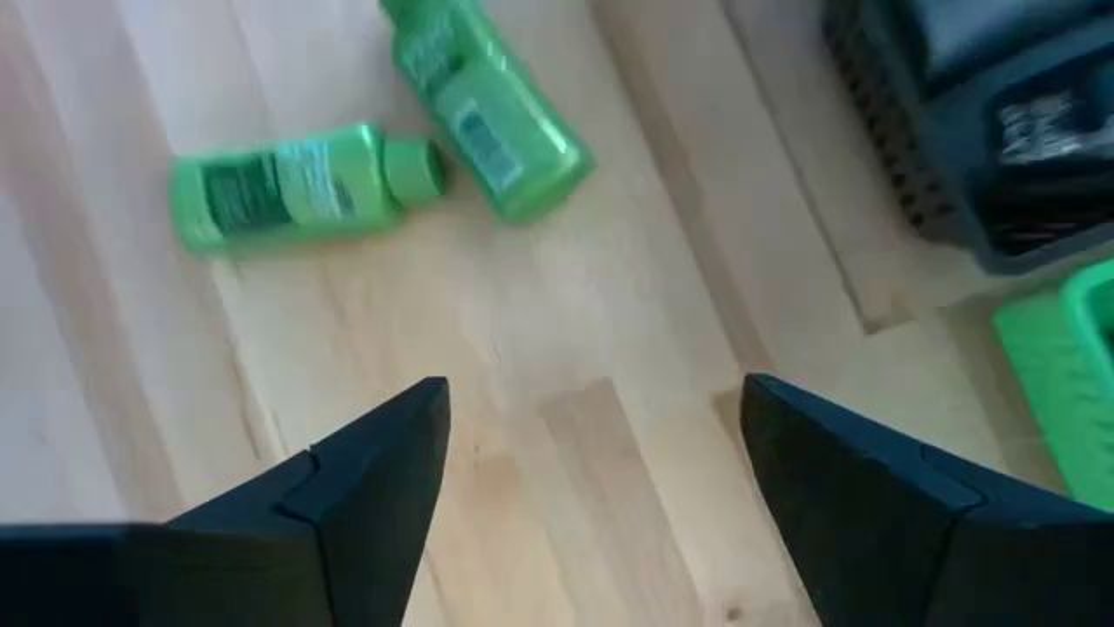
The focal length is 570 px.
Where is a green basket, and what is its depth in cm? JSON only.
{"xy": [1053, 324], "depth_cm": 14.5}
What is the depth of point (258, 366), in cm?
22.4
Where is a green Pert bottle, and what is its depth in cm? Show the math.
Pixel: (528, 157)
Edges: (438, 123), (523, 65)
Apparent span = √((523 - 438)² + (123 - 65)²) = 103 px
Actual span ≈ 3.4 cm
Distance = focal length · actual span / apparent span = 570 · 3.4 / 103 = 18.8 cm
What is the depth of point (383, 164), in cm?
19.8
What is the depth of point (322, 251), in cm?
22.2
